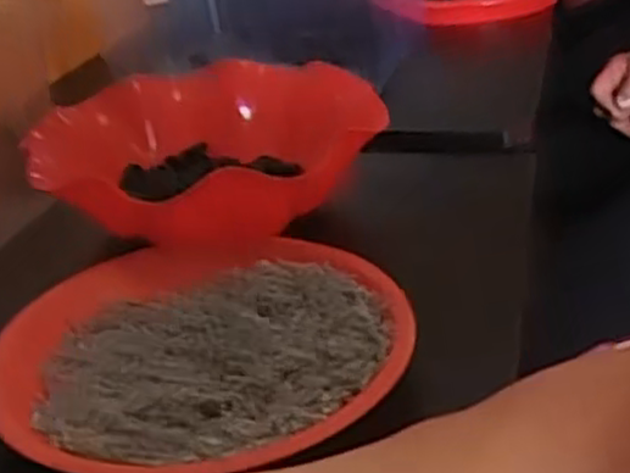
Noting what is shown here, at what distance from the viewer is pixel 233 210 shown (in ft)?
1.588

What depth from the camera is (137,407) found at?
380 millimetres

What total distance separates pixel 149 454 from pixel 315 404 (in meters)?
0.071

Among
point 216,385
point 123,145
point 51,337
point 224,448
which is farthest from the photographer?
point 123,145

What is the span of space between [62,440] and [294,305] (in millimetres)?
129

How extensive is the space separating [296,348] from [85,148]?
0.988ft

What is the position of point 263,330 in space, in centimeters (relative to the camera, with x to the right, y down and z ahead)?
(-2.4, 4.5, 42.0)

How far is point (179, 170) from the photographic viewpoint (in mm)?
637

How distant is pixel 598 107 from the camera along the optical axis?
3.806 ft

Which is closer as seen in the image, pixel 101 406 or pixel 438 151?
pixel 101 406

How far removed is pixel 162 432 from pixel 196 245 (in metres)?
0.148

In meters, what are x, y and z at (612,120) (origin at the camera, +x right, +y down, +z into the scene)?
(0.383, -0.150, 1.176)

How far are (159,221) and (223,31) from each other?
2.127ft

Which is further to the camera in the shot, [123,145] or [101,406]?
[123,145]

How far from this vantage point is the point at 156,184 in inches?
24.54

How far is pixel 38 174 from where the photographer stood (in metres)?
0.509

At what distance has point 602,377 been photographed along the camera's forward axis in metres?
0.232

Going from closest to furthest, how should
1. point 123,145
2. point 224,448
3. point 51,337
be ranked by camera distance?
1. point 224,448
2. point 51,337
3. point 123,145

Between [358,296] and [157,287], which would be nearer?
[358,296]

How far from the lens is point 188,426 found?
0.369 m

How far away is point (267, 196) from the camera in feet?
1.588

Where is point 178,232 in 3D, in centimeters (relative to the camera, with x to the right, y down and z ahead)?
(-7.5, -0.2, 48.4)

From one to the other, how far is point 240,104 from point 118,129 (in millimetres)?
104
